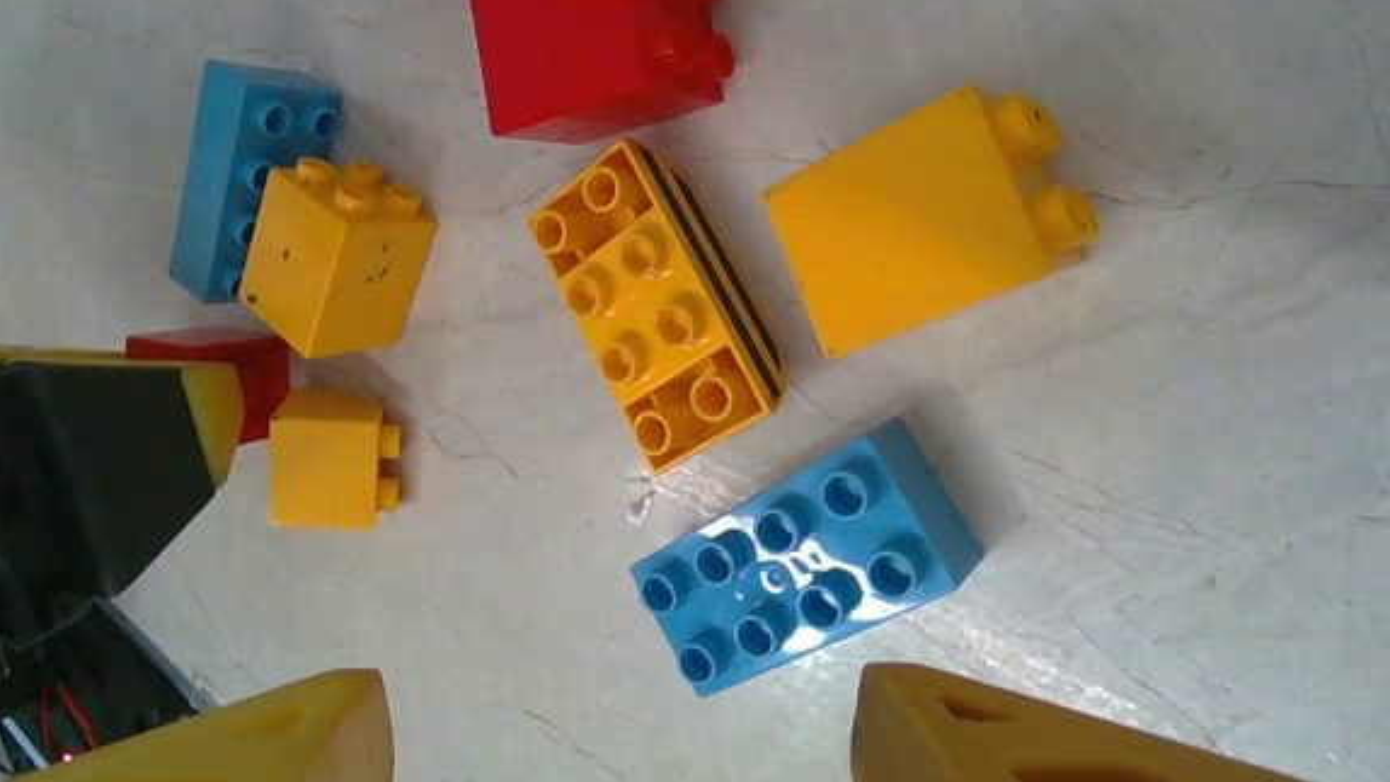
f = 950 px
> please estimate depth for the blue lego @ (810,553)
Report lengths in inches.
7.2 in
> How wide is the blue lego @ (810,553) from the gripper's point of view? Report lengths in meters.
0.031 m
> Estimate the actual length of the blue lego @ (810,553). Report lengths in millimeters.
66 mm
